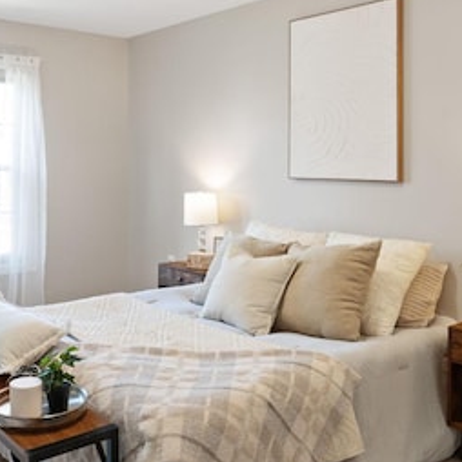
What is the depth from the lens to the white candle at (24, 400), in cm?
199.0
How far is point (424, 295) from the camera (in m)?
3.066
